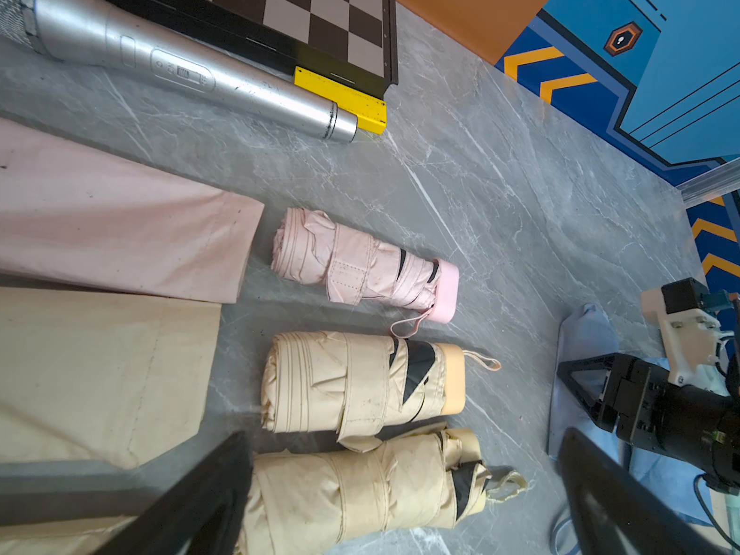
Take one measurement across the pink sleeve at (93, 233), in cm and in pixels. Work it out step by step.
Real span ~ 7.8 cm
Edges: (78, 284), (116, 156)
Apparent span = sqrt((116 - 78)**2 + (284 - 156)**2) = 134 px
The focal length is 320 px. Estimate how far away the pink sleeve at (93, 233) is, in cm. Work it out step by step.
Distance = focal length * real span / apparent span = 320 * 7.8 / 134 = 18.6 cm
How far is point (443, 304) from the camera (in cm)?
27.5
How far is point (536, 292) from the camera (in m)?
0.383
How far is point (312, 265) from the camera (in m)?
0.220
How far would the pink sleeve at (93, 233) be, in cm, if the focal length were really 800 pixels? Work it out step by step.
Distance = focal length * real span / apparent span = 800 * 7.8 / 134 = 46.6 cm
